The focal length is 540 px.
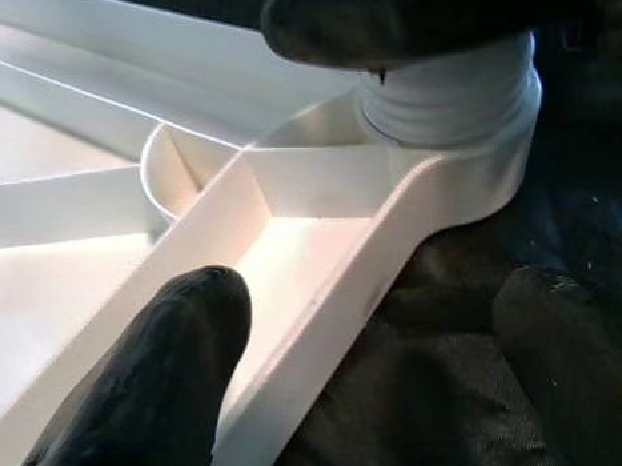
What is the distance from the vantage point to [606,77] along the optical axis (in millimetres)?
186

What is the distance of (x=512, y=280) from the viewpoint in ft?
0.319

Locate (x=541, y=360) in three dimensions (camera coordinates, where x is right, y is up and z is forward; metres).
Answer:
(0.037, -0.020, 0.086)

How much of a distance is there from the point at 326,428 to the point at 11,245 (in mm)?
140

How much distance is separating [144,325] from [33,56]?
0.878ft

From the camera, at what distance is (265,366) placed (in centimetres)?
12.1

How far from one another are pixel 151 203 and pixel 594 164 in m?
0.141

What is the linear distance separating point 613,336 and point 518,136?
0.093 meters

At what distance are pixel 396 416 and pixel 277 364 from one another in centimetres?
3.7

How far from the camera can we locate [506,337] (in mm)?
100

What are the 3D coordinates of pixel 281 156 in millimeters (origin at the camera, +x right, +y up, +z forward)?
(-9, 23, 165)

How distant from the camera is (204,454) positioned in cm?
7.9

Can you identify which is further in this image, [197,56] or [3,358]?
[197,56]

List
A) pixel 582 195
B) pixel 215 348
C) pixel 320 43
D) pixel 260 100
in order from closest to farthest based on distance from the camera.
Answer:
pixel 215 348 → pixel 320 43 → pixel 582 195 → pixel 260 100

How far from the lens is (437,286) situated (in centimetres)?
15.6

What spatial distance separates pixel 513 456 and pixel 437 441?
18 mm

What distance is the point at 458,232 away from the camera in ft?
0.546

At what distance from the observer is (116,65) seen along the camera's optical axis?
264 millimetres

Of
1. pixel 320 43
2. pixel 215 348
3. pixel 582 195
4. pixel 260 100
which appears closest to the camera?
pixel 215 348

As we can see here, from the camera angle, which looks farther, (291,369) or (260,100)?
(260,100)

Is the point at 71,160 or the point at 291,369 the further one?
the point at 71,160

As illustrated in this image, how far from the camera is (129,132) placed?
208 millimetres

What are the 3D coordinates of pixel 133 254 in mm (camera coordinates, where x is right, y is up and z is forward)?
(-60, -7, 185)
